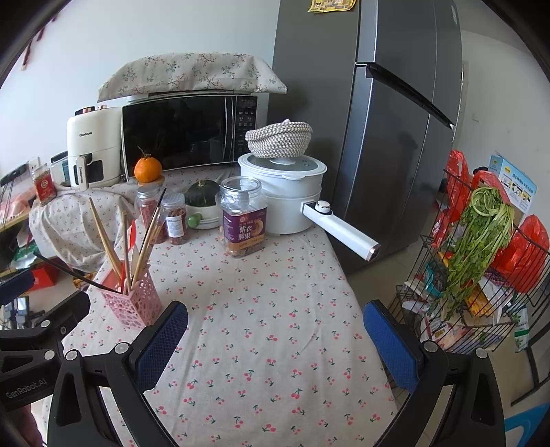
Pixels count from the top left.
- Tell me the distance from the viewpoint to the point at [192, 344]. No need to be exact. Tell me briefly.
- I'd say 29 cm.
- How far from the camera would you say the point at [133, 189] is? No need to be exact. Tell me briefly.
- About 59 cm from the camera.
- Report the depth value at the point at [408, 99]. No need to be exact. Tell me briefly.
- Estimated at 48 cm.
